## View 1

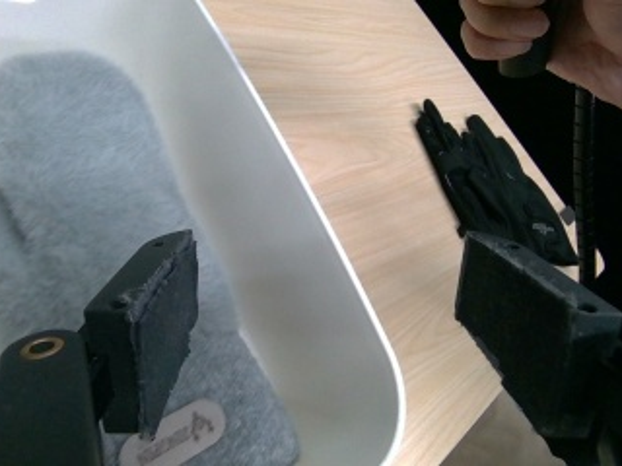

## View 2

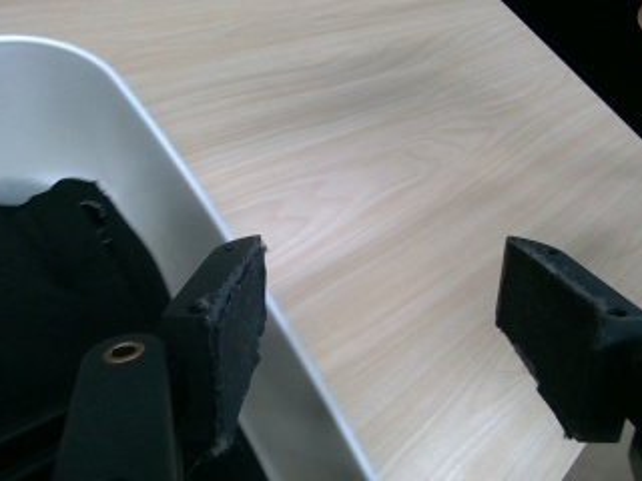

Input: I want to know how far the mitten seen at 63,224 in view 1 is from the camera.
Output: 161mm
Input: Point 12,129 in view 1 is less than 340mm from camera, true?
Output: Yes
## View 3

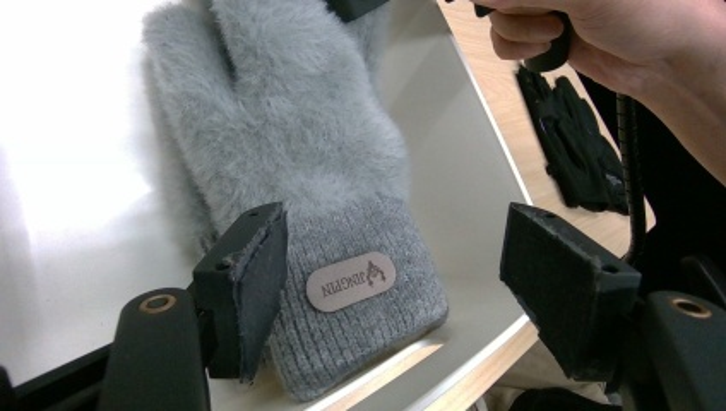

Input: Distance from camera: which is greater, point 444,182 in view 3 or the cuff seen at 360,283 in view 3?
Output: Point 444,182 in view 3
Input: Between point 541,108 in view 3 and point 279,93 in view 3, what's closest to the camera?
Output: Point 279,93 in view 3
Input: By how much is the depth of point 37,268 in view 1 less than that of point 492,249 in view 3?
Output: 38mm
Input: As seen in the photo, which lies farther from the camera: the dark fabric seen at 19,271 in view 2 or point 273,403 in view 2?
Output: Point 273,403 in view 2
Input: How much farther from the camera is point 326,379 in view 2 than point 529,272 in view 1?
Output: 180mm
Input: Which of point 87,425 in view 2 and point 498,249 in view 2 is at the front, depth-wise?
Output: Point 87,425 in view 2
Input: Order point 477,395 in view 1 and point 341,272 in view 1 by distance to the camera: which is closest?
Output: Point 341,272 in view 1
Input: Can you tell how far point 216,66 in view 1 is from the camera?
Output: 221mm
